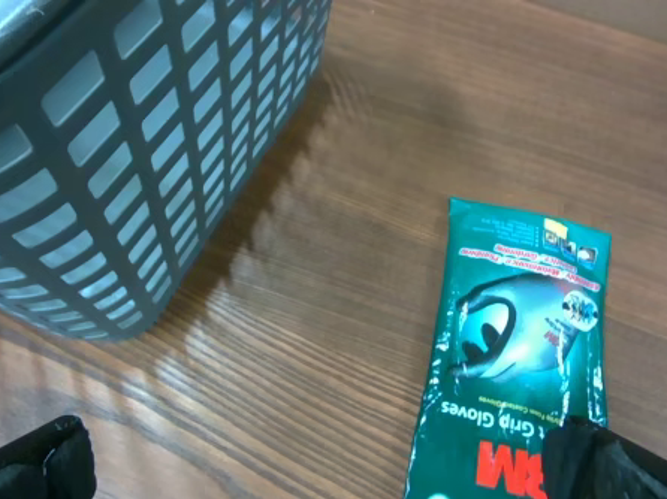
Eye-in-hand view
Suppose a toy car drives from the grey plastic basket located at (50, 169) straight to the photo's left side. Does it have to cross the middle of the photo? no
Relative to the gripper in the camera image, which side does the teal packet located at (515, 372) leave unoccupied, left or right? left
